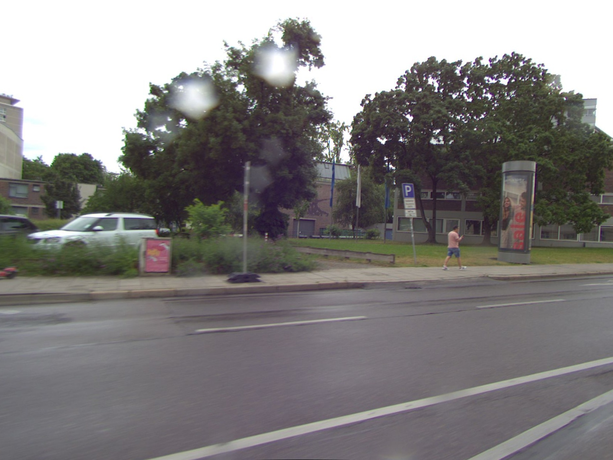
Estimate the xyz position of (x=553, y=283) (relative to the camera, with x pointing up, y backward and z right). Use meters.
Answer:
(-1.61, -11.76, 7.68)

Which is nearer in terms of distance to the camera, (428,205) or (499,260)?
(499,260)

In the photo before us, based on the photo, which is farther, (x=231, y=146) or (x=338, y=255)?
(x=231, y=146)

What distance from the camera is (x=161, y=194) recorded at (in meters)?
28.6

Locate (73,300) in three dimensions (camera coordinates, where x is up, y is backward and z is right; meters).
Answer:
(-1.39, -7.72, -4.79)

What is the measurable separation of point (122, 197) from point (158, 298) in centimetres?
2242

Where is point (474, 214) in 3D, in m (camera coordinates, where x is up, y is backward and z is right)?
(1.63, -40.50, 18.03)

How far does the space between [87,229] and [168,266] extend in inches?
127

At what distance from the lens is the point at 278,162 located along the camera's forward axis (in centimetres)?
2093

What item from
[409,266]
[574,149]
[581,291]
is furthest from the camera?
[574,149]

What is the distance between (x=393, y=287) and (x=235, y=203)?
29126mm

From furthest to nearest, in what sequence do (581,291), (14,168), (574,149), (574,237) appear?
(14,168)
(574,237)
(574,149)
(581,291)

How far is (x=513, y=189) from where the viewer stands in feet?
60.2

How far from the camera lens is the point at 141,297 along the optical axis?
8251mm

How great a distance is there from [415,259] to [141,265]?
35.3 ft

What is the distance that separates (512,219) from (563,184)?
59.7ft

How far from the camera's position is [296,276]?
427 inches

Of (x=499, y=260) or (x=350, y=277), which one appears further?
(x=499, y=260)

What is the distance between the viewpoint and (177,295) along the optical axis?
872 cm

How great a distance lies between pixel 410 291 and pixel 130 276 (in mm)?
7247

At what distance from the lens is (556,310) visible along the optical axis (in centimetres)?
758

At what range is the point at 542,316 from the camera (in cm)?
691

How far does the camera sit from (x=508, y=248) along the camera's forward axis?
18399 mm
